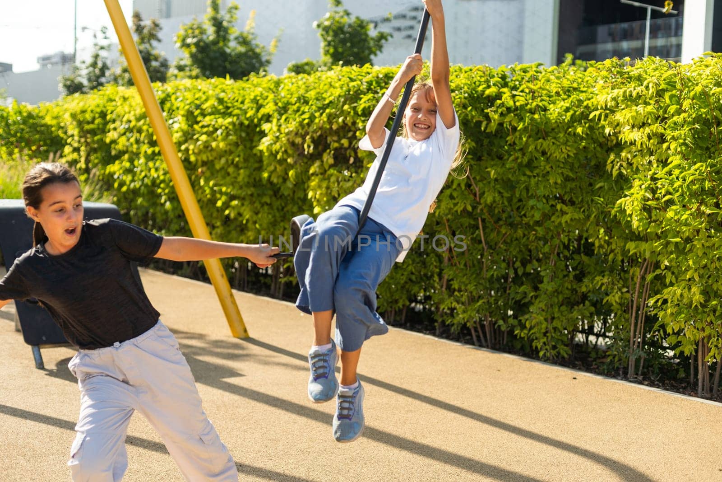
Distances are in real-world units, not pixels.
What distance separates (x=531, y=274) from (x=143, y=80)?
362 cm

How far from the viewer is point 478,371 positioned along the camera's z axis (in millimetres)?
5852

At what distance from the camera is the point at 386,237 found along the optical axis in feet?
10.8

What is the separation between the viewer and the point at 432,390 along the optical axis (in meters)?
5.34

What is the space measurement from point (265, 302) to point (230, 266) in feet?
4.07

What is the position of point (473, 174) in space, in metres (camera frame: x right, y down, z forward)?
(0.92, -0.54, 6.23)

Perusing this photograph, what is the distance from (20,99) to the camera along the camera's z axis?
34750 millimetres

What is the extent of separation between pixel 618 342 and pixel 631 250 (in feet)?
2.64

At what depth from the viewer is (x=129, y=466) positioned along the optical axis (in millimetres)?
3842

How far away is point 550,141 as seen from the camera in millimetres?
5773

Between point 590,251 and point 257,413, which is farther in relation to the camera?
point 590,251

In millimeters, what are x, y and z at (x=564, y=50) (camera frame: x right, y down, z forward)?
(3945, -3678, 14719)

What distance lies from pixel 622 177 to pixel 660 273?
74 cm

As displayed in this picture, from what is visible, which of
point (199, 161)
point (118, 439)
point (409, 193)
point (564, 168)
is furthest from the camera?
point (199, 161)

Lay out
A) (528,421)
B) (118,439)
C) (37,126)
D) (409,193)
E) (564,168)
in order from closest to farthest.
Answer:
(118,439), (409,193), (528,421), (564,168), (37,126)

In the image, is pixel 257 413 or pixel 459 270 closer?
pixel 257 413

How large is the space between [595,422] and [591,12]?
456 inches

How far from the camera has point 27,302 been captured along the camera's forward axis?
5.43m

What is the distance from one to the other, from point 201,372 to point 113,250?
113 inches

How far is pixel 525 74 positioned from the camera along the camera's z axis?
6.21 m

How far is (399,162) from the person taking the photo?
3.45m

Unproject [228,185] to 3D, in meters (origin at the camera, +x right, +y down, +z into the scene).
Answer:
(-1.48, -0.62, 8.52)

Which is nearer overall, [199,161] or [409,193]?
[409,193]
